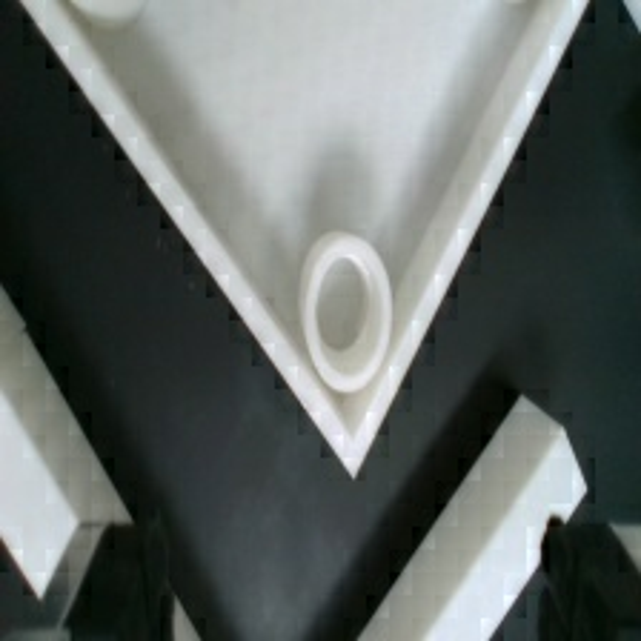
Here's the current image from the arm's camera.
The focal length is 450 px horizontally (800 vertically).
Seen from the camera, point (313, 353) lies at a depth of 17.1 cm.
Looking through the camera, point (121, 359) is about 18.2 cm away.
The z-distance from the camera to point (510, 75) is 18.8 cm.
